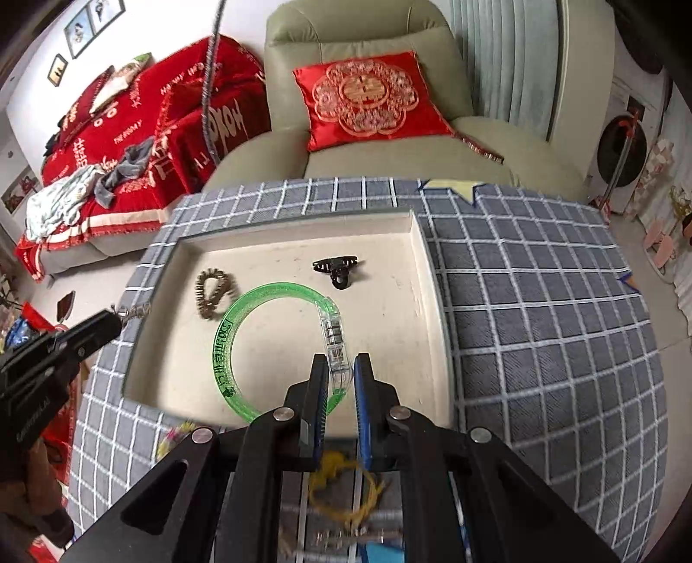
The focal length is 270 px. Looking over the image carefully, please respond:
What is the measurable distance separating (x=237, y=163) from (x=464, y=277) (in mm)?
581

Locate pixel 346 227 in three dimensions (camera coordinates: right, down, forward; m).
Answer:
(0.008, -0.074, 0.282)

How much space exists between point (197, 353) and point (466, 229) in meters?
0.323

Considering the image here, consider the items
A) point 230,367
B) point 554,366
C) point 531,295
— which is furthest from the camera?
point 531,295

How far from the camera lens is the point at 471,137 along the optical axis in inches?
22.58

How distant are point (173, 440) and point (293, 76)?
1.034 metres

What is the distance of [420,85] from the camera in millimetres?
604

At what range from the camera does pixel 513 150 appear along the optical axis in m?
0.505

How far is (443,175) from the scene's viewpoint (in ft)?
1.604

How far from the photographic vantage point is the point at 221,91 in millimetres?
849

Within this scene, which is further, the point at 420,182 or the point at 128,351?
the point at 420,182

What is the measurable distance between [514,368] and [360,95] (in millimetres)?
762

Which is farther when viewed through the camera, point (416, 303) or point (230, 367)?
point (416, 303)

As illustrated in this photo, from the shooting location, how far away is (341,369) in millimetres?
122

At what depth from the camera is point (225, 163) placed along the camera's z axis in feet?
1.929

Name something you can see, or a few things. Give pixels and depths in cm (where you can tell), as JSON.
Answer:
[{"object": "green bangle", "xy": [222, 342]}, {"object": "cream tray", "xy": [424, 277], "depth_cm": 23.5}, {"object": "black clip", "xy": [334, 266], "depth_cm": 24.9}, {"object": "checked cloth", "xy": [540, 325], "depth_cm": 20.2}]

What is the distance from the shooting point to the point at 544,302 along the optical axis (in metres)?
0.214

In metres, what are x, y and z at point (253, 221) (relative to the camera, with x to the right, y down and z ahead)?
(-0.118, -0.103, 0.345)
